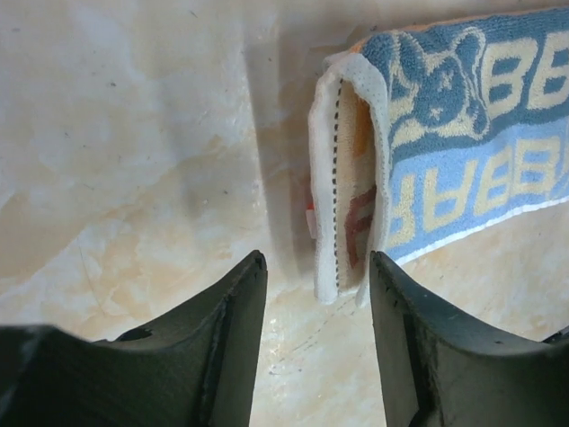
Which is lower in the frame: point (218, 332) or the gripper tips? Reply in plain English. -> In the frame, point (218, 332) appears lower than the gripper tips.
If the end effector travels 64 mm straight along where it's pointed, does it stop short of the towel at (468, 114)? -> yes
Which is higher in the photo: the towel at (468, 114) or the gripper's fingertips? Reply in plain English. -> The towel at (468, 114) is higher in the photo.
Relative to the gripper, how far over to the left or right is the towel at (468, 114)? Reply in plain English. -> Roughly 75 mm to the right for the towel at (468, 114).
